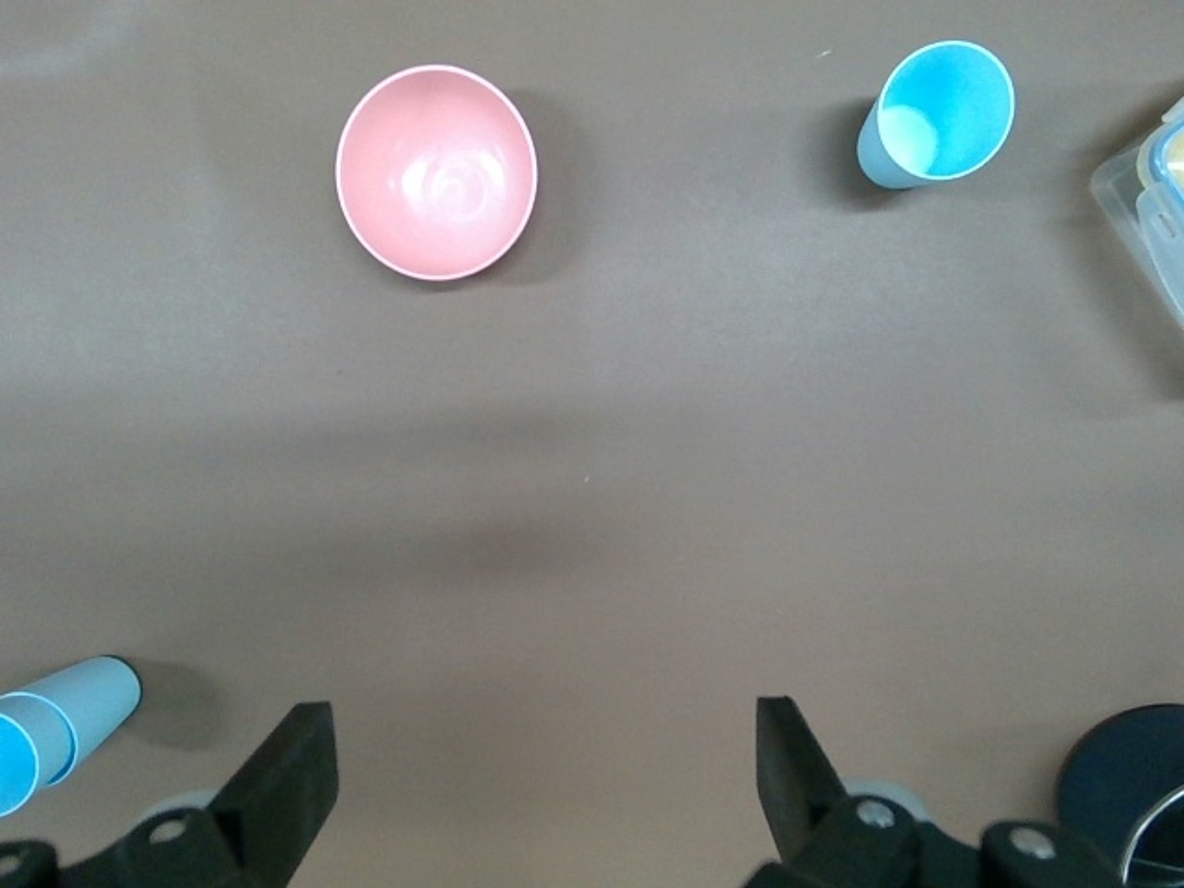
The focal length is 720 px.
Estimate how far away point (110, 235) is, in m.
0.533
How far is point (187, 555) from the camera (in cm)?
57.4
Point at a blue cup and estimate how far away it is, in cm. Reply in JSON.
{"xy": [944, 111], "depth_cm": 45.9}
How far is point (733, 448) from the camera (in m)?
0.524
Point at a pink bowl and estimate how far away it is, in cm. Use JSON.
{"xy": [437, 165], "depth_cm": 49.3}
